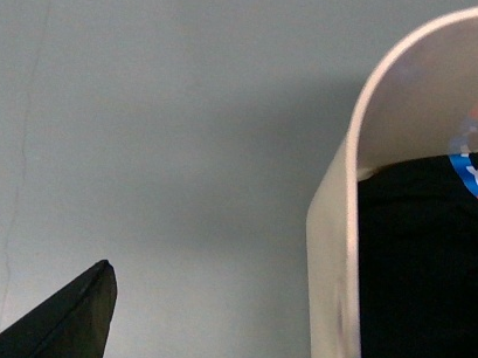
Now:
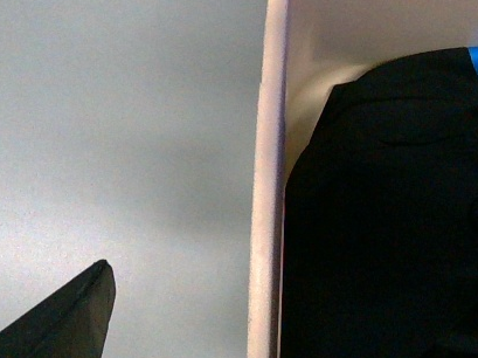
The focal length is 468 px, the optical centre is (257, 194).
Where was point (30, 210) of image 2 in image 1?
hidden
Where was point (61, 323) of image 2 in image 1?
on the gripper
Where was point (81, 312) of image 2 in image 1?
on the gripper
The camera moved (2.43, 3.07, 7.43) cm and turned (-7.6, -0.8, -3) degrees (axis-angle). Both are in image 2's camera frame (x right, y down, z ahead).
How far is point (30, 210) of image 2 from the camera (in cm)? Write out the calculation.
Same point in image 1: hidden, so can't triangulate
Estimated depth: about 29.9 cm
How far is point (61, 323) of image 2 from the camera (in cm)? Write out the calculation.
Same point in image 1: it moves with the camera, so can't triangulate
Estimated depth: about 8.0 cm
